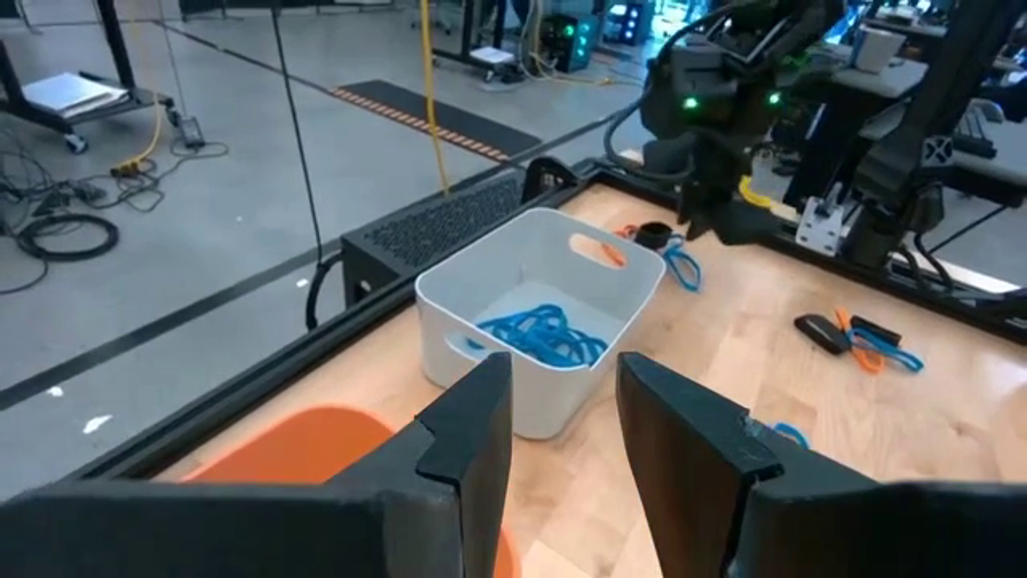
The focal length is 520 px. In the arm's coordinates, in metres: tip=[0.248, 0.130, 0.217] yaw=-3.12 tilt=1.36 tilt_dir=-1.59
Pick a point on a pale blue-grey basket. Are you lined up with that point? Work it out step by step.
Pale blue-grey basket: pixel (538, 313)
Where the gripper would land if lowered straight down: below the picture
Offset right in the picture ≈ 0.038 m
Offset up in the picture ≈ 0.313 m
Picture right, in the arm's axes = (cos(yaw), sin(yaw)) = (cos(-3.12), sin(-3.12)) = (-1.000, -0.022)
Picture up, in the arm's axes = (-sin(yaw), cos(yaw)) = (0.022, -1.000)
Move = offset right × picture right + offset up × picture up = 0.038 × (-1.000, -0.022) + 0.313 × (0.022, -1.000) = (-0.031, -0.314) m
New position = tip + move = (0.248, 0.130) + (-0.031, -0.314) = (0.217, -0.184) m
Length of the move = √((-0.031)² + (-0.314)²) = 0.316 m
Lined up (within 0.02 m)? 0.316 ≥ 0.02, so no
